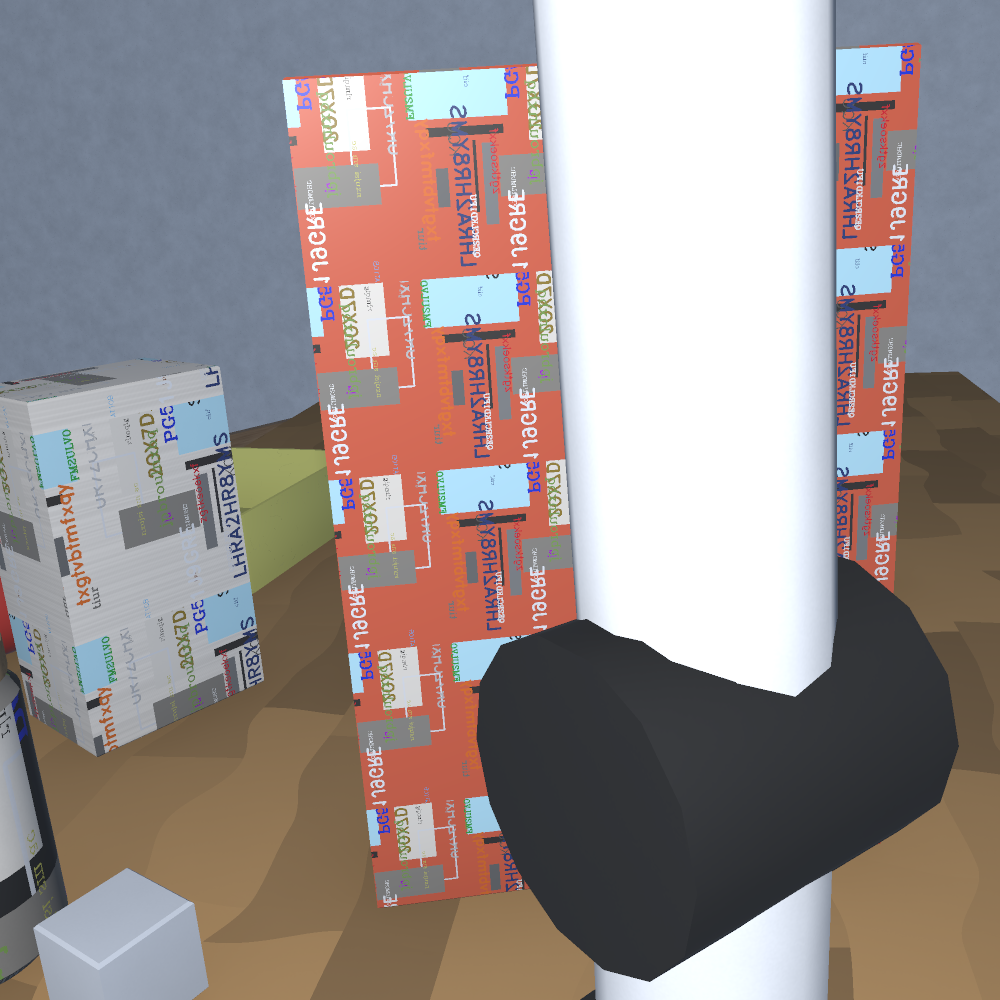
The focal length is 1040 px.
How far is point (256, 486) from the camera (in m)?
0.848
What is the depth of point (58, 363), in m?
3.608
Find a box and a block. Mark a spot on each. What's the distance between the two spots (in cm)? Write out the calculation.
Box: pixel (123, 548), depth ≈ 47.9 cm
Block: pixel (123, 944), depth ≈ 31.0 cm
Gap across the image ≈ 12.6 cm
Depth gap = 47.9 - 31.0 = 16.9 cm
Straight-line distance = sqrt(gap across the image^2 + depth gap^2) = sqrt(12.6^2 + 16.9^2) = 21.1 cm
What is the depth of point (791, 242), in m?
0.172
